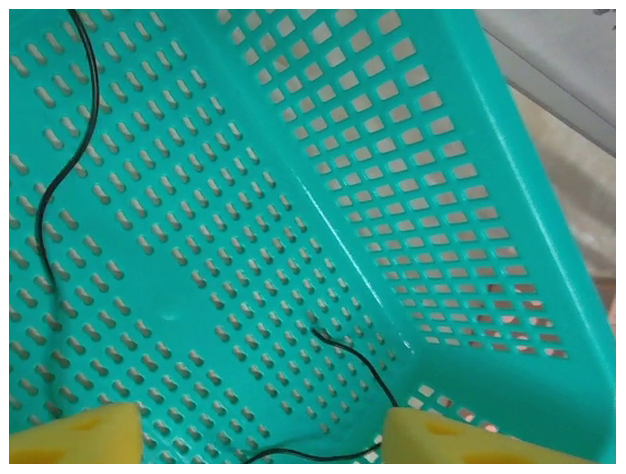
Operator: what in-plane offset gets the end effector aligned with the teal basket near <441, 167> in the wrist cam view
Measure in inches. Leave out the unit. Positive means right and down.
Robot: [2.9, -1.3]
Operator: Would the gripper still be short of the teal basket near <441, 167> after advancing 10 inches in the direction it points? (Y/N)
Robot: N
